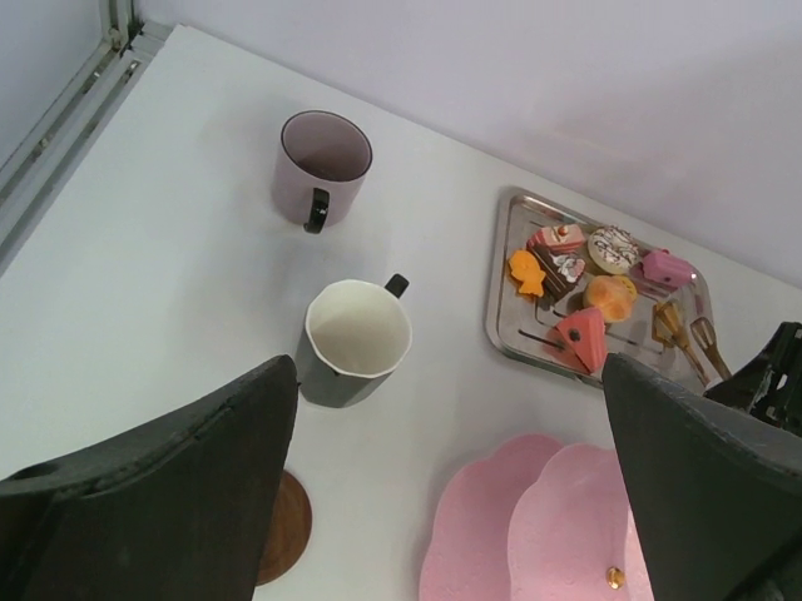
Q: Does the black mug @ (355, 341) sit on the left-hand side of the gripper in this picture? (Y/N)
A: Y
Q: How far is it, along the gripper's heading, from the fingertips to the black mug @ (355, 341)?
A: Approx. 20.2 centimetres
